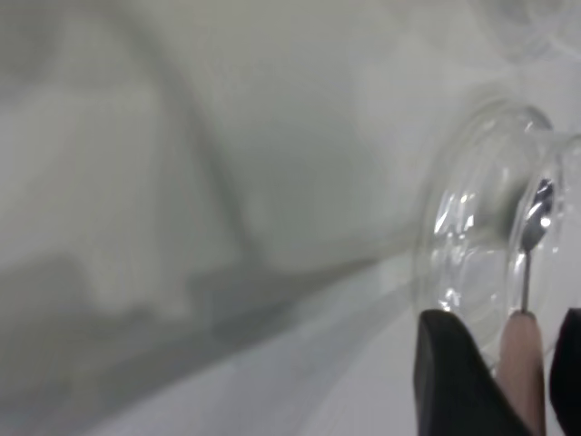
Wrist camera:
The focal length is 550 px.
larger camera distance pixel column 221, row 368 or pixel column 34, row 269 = pixel column 221, row 368
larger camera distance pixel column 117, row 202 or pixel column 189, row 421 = pixel column 189, row 421
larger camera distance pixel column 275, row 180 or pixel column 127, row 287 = pixel column 275, row 180
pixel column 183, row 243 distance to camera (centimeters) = 10.7
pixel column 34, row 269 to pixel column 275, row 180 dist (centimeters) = 5.2
